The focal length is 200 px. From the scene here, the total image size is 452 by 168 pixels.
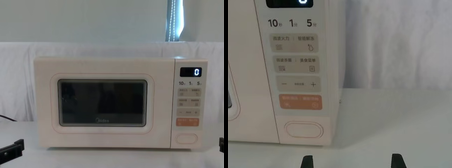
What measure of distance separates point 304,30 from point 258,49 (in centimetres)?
6.3

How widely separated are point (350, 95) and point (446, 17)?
323mm

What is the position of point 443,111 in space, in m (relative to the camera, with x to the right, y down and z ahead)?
(0.219, 0.060, 0.410)

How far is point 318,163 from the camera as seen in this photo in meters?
0.283

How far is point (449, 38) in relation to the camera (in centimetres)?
53.5

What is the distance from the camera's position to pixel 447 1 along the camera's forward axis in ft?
1.652

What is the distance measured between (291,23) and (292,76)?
0.065m

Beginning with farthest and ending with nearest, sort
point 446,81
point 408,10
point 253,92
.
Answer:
1. point 446,81
2. point 408,10
3. point 253,92

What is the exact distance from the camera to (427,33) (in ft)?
1.763

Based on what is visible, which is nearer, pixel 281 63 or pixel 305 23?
pixel 305 23

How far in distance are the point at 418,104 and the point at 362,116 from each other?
139 millimetres

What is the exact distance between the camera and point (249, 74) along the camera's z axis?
0.857 ft

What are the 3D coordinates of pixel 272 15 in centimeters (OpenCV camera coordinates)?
(-7.6, -7.8, 22.9)

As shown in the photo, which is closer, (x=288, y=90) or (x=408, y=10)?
(x=288, y=90)

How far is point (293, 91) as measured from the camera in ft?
0.867

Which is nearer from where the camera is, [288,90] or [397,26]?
[288,90]

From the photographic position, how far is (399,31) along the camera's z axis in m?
0.542

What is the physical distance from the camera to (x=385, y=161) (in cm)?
28.4

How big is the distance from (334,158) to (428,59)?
0.418m

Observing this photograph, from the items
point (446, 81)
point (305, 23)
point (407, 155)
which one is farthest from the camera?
point (446, 81)

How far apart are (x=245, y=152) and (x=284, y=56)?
0.172m

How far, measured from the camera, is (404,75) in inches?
23.18

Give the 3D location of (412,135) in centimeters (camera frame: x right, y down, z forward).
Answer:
(12.8, 9.1, 34.0)
